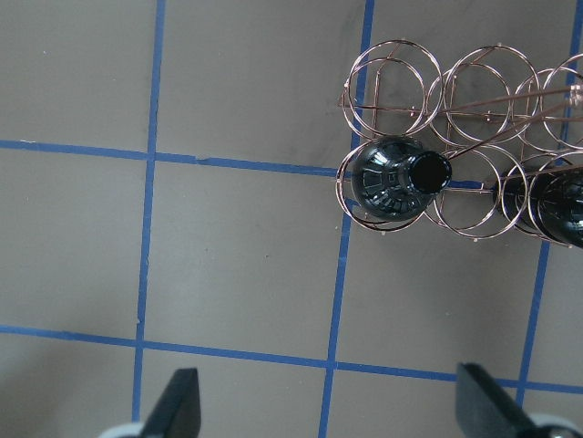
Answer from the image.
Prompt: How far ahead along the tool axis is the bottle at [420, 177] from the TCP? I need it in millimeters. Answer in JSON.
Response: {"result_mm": 96}

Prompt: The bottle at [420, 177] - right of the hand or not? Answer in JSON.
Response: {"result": true}

